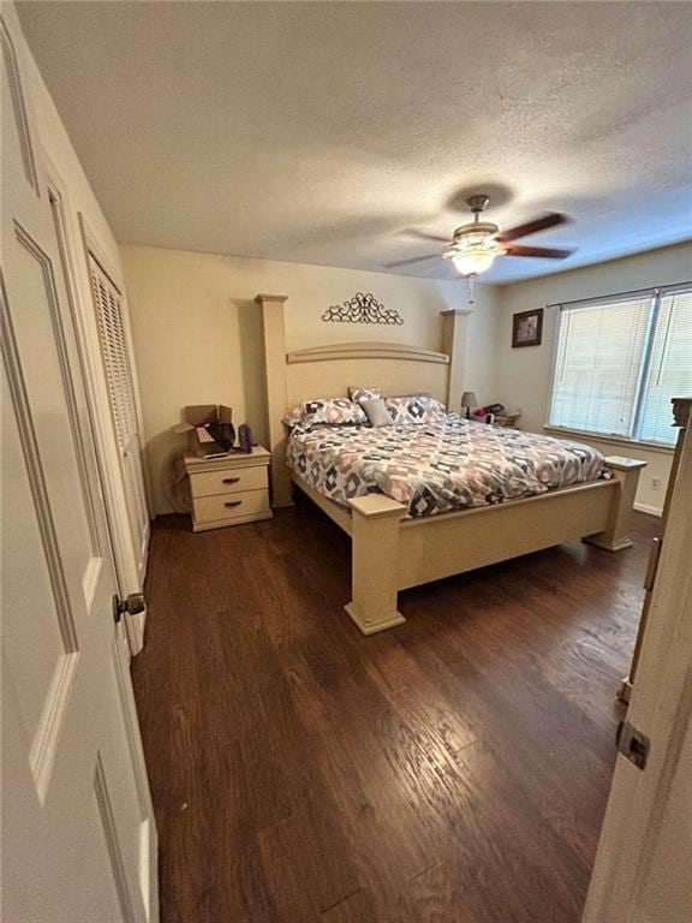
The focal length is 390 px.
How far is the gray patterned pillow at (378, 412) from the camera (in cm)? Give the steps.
Opposite edges: (369, 398), (383, 426)
True size ≈ 30.4 cm
Apparent size = √((383 - 369)² + (426 - 398)²) = 31 px
Distance from the camera = focal length · true size / apparent size = 390 · 30.4 / 31 = 382.5 cm
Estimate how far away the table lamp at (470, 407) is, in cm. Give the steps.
Opposite edges: (469, 391), (469, 419)
True size ≈ 32.9 cm
Apparent size = 419 - 391 = 28 px
Distance from the camera = focal length · true size / apparent size = 390 · 32.9 / 28 = 458.2 cm
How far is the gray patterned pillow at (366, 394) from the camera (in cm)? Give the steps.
Opposite edges: (347, 394), (381, 394)
True size ≈ 33.5 cm
Apparent size = 381 - 347 = 34 px
Distance from the camera = focal length · true size / apparent size = 390 · 33.5 / 34 = 384.3 cm
